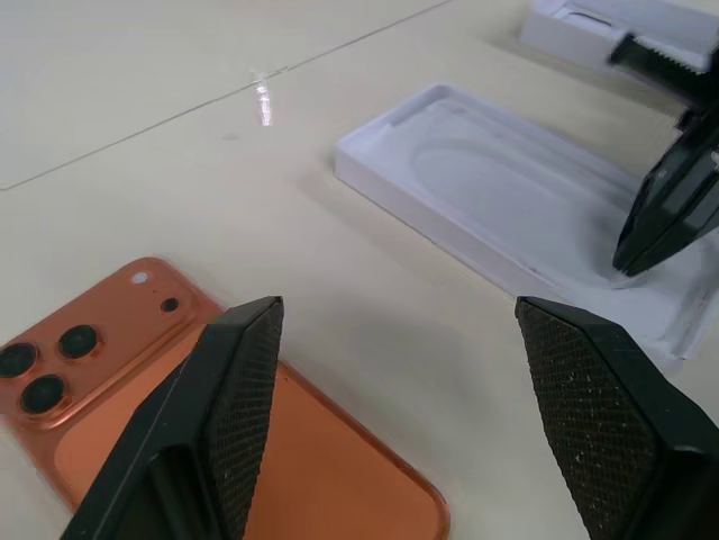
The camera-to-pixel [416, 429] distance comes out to 6 inches.
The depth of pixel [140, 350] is 7 inches.
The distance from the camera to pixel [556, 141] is 10 inches.
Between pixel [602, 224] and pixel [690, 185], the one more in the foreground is pixel [690, 185].
